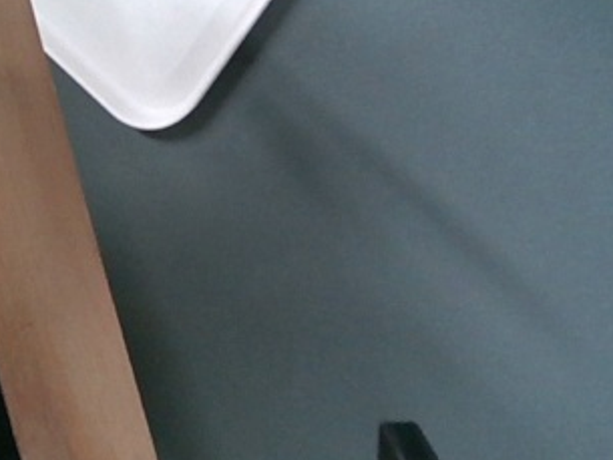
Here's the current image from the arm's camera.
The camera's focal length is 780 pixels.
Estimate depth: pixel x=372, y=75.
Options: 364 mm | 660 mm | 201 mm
364 mm
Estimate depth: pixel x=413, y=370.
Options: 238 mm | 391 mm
391 mm
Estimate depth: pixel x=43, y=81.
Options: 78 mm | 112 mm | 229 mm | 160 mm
229 mm
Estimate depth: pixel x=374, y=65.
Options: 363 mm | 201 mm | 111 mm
363 mm
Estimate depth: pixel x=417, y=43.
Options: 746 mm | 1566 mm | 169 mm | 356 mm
356 mm
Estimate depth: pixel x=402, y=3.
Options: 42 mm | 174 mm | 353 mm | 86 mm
353 mm
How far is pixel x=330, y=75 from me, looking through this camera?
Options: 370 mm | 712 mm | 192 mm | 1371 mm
370 mm
